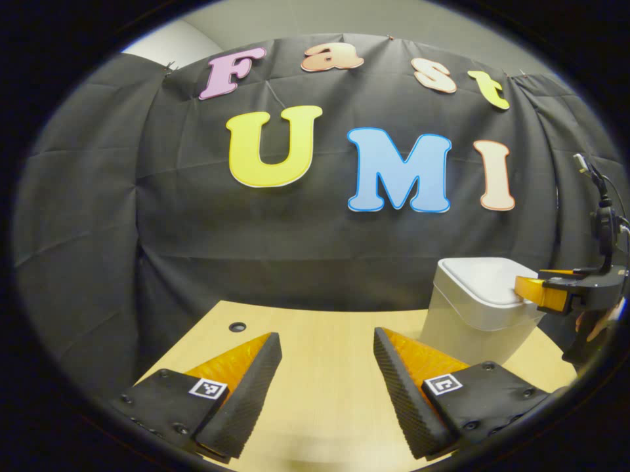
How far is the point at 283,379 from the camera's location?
397 mm

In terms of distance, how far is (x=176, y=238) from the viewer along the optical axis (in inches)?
30.61

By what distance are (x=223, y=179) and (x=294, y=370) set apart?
75.6cm

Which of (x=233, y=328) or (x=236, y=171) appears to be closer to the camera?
(x=233, y=328)

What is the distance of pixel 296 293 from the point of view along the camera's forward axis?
2.597 feet

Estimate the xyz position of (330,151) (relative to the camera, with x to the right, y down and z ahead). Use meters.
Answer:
(0.053, -0.342, 0.689)

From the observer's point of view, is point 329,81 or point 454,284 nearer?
point 454,284

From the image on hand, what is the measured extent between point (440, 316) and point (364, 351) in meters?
0.26

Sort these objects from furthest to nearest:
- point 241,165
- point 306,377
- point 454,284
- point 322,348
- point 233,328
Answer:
point 241,165
point 233,328
point 322,348
point 306,377
point 454,284

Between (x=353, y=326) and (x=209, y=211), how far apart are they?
2.351 feet

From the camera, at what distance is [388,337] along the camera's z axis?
0.399 feet

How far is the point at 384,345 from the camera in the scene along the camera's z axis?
110mm

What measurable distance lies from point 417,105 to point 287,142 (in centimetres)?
56.2

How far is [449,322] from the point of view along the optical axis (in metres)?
0.32

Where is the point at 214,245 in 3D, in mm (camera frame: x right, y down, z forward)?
(-403, 41, 772)

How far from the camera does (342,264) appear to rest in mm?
760

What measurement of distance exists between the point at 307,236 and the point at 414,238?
40.0 cm

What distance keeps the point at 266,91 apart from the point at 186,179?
1.730 feet

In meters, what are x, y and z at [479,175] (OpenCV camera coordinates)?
(0.686, -0.297, 0.650)

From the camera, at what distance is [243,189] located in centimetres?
72.7

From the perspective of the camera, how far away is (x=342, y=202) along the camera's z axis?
720 millimetres

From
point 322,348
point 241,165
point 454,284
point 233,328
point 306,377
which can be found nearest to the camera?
point 454,284

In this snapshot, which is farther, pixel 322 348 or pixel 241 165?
pixel 241 165
